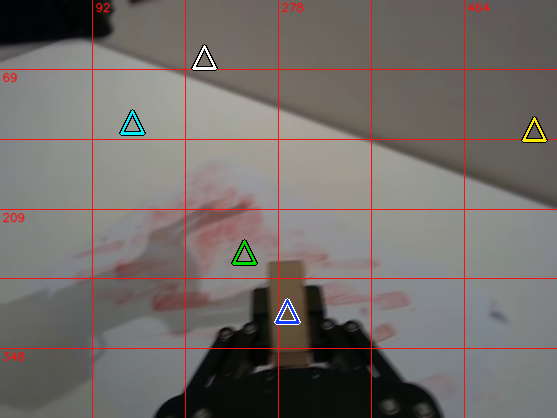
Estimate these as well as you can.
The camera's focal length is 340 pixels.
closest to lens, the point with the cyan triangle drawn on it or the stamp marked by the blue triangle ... The stamp marked by the blue triangle
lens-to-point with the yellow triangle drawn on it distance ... 28.8 centimeters
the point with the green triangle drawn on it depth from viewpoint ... 28.1 centimeters
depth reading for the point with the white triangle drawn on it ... 48.7 centimeters
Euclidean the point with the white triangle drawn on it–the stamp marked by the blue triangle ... 44.8 centimeters
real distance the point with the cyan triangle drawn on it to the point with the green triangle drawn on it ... 24.4 centimeters
